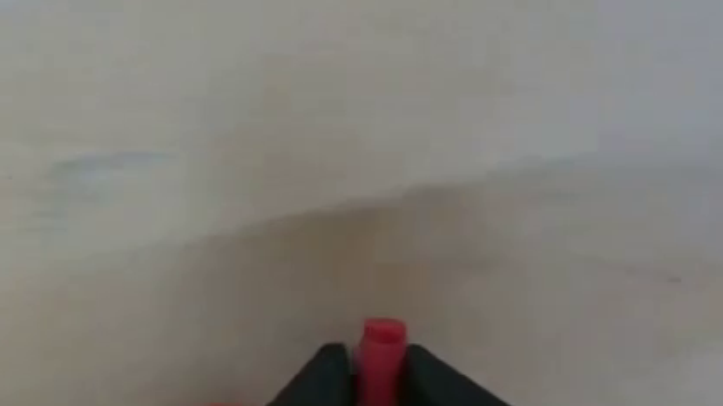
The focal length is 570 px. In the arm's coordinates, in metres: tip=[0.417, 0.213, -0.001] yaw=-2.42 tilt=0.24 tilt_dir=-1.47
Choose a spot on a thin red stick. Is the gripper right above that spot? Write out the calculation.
Thin red stick: at (384, 335)
Spot straight below the gripper: (375, 373)
Error right in the image ≈ 0.000 m
Error up in the image ≈ 0.009 m
Image right, in the arm's axes = (cos(yaw), sin(yaw)) = (cos(-2.42), sin(-2.42)) = (-0.751, -0.661)
Image up, in the arm's axes = (-sin(yaw), cos(yaw)) = (0.661, -0.751)
Move = error right · image right + error up · image up = 0.000 · (-0.751, -0.661) + 0.009 · (0.661, -0.751) = (0.006, -0.007) m
Target = tip + move = (0.417, 0.213) + (0.006, -0.007) = (0.423, 0.206) m
Distance to move = √(0.006² + (-0.007)²) = 0.009 m
Lined up (within 0.02 m)? 0.009 < 0.02, so yes
